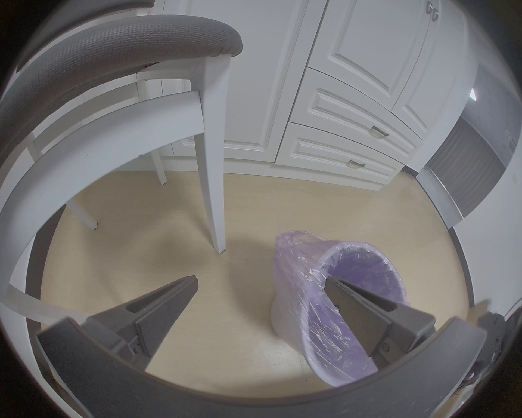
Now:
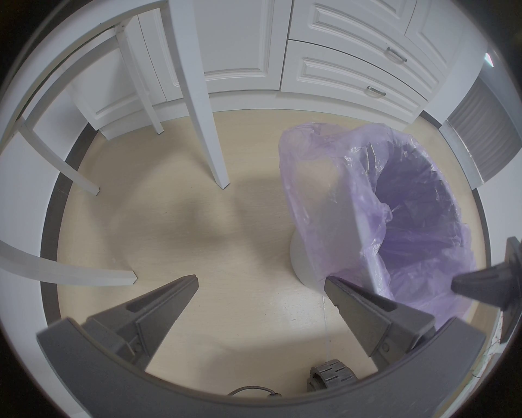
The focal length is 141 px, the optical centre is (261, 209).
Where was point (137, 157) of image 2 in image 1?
[139, 203]
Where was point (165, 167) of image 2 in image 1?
[167, 222]
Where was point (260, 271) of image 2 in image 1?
[247, 326]
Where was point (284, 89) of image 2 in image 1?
[278, 162]
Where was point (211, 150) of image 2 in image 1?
[217, 232]
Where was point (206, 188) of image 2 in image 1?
[204, 251]
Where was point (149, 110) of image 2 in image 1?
[156, 160]
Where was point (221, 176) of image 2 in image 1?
[219, 242]
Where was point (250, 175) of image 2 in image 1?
[243, 243]
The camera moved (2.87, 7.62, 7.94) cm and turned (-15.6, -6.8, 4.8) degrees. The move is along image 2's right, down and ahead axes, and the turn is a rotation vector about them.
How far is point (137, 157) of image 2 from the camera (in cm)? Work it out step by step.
Match in image 1: (139, 203)
Lens distortion: too large to triangulate
Estimated depth ≈ 37.7 cm
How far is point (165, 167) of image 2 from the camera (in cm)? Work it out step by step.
Match in image 1: (167, 222)
Lens distortion: too large to triangulate
Estimated depth ≈ 36.4 cm
